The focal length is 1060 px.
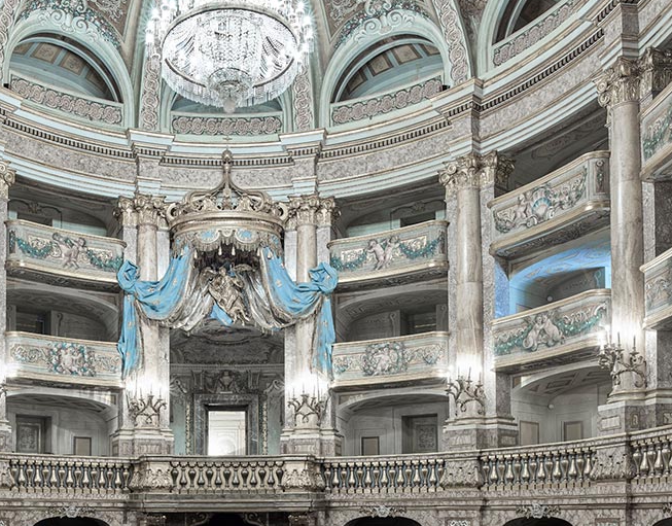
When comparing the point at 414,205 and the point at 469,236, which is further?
the point at 414,205

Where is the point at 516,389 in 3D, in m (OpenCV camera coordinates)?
(3.61, 2.56, 21.82)

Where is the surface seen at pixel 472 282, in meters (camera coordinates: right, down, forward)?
(2.69, 0.39, 21.36)

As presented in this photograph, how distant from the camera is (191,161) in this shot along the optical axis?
2407 cm

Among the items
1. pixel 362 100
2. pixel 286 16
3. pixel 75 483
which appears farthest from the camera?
pixel 362 100

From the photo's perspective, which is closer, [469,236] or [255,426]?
[469,236]

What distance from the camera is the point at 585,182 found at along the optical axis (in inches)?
751

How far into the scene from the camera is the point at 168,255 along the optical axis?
2346cm

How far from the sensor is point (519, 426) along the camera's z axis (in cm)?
2146

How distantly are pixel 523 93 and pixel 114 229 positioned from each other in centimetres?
967

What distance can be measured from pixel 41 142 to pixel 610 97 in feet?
38.3

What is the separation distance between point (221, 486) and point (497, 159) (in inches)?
339

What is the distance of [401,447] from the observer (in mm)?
25614

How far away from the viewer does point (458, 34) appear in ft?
73.6

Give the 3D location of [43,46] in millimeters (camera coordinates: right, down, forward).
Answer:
(-6657, -4941, 23637)

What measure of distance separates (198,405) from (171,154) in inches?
244

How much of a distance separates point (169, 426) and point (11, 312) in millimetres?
4985

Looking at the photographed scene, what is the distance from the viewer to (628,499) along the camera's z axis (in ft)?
52.4

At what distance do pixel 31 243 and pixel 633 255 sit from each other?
1200 cm

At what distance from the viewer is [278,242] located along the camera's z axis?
21.2 m

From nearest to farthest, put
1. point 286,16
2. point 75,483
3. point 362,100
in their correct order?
point 286,16, point 75,483, point 362,100

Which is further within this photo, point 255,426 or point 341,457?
point 255,426

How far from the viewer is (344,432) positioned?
2579 cm
